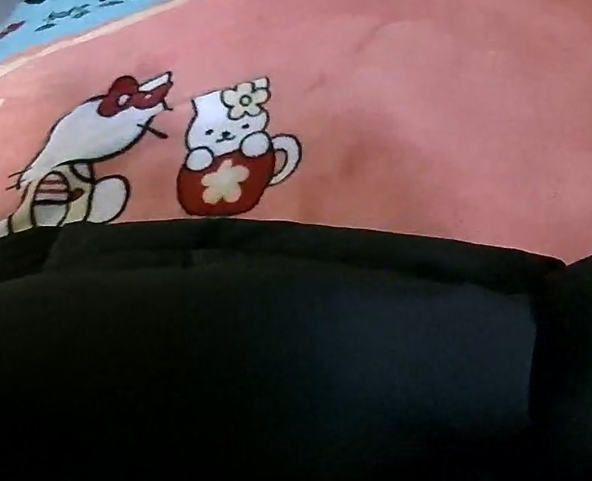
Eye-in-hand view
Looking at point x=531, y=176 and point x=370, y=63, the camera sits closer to point x=531, y=176.
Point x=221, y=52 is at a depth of 42.5 centimeters.
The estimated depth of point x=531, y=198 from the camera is 24.9 centimeters.
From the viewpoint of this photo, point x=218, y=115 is 35.4 centimeters away.
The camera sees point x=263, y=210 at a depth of 28.6 centimeters.
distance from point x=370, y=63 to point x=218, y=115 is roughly 12.6 centimeters
